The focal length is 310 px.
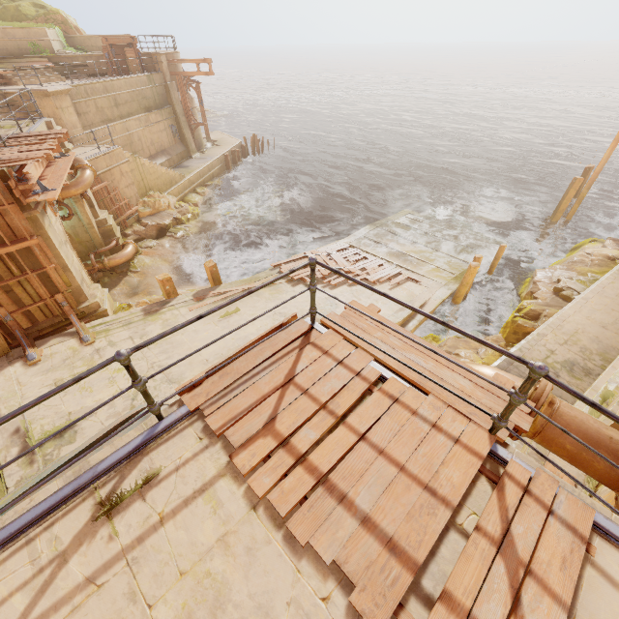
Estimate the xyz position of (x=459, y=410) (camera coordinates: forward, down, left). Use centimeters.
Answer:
(299, 98, -145)

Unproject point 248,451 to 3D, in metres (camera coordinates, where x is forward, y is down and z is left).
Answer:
(2.73, 1.25, 0.54)

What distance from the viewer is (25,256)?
8.32 m

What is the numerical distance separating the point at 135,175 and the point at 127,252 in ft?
19.7

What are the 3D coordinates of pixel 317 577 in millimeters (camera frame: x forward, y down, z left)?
(2121, 1839, -56)

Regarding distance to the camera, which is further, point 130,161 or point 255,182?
point 255,182

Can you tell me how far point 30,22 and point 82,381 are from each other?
90.5 ft

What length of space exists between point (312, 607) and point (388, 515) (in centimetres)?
76

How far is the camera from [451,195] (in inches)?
1017

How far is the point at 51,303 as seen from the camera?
895 cm

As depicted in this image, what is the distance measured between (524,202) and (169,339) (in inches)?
1094

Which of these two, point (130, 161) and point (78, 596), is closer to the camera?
point (78, 596)

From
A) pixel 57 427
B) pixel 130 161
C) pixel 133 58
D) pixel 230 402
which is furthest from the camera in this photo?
pixel 133 58

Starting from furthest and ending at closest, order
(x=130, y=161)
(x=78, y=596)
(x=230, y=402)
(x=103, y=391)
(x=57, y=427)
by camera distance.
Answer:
1. (x=130, y=161)
2. (x=103, y=391)
3. (x=57, y=427)
4. (x=230, y=402)
5. (x=78, y=596)

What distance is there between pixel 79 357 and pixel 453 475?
31.5 ft

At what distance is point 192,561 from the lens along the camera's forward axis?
2199mm

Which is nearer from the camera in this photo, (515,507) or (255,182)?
(515,507)

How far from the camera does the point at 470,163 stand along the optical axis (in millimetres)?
32312

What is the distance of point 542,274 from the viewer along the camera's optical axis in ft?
44.2

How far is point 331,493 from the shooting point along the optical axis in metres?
2.47

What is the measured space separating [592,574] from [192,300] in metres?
11.4

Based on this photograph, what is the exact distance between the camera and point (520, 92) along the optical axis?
242 feet

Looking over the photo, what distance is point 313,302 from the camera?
3734 millimetres
